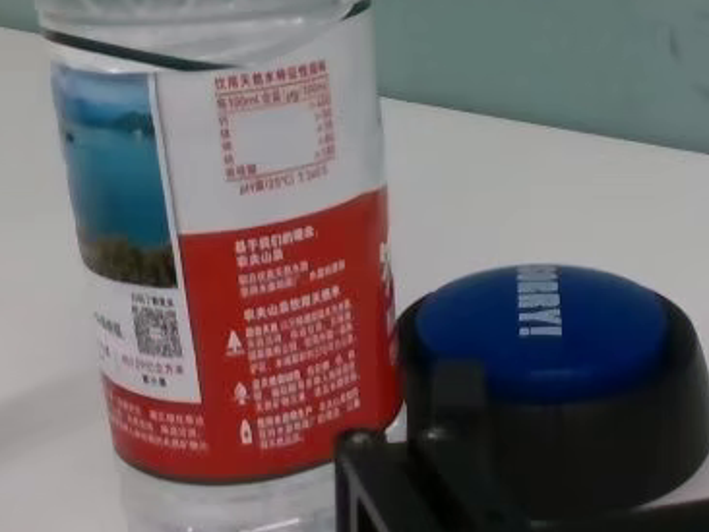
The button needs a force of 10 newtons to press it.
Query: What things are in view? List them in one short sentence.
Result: A clear plastic bottle with a red and white label, a blue domed button in a black base, and part of a dark gripper are on or above a white surface.
Query: Is it the bottle at (225, 177) or point (436, 31) that's closer to the camera?
Result: The bottle at (225, 177)
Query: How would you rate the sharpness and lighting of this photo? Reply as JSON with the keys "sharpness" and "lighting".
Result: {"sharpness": "slightly blurry", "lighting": "even and adequate"}
Query: Please tell me the depth of point (305, 213) as seen from the camera. I need it in inches.
Result: 8.7 inches
Query: Tell me how far into the scene point (78, 407) sits, measured from the camera. I need it in inches.
Result: 13.7 inches
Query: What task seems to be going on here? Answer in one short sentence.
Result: The gripper seems to be moving in to press or pick up the round button, though a single photo can't confirm which.
Query: Compute the depth of the button at (551, 339) in camera coordinates. I need it in inches.
Result: 11.2 inches
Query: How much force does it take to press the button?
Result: 10 newtons
